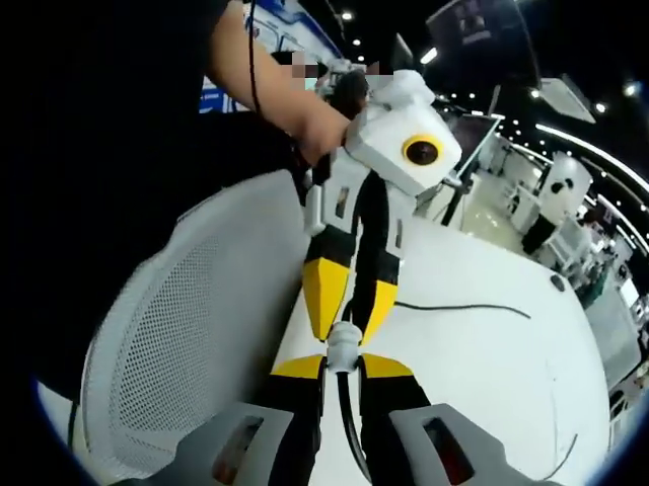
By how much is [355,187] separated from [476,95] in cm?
572.7

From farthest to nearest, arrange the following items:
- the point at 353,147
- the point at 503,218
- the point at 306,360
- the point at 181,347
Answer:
the point at 503,218 → the point at 181,347 → the point at 353,147 → the point at 306,360

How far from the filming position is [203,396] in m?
0.157

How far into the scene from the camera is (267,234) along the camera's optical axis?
307 mm

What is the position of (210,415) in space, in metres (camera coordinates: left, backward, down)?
(0.136, -0.153, 0.181)

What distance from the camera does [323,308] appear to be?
12.2cm

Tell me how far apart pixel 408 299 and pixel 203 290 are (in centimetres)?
32.3

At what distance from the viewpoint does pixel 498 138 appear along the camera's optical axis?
3.598 meters

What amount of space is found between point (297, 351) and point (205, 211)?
20.9 cm

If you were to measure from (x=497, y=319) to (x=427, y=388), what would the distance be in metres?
0.259

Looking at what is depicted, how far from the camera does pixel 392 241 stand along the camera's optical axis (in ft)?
0.517

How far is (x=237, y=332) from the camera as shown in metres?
0.237

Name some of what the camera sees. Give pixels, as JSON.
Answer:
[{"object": "mesh chair", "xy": [172, 344]}, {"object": "black cable", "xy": [348, 406]}]

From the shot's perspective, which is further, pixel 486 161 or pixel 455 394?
pixel 486 161

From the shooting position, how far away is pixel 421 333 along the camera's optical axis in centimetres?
30.9

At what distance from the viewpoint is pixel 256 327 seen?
0.266m

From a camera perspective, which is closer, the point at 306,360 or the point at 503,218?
the point at 306,360

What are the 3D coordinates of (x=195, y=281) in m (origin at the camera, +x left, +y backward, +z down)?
(0.149, -0.194, 0.033)
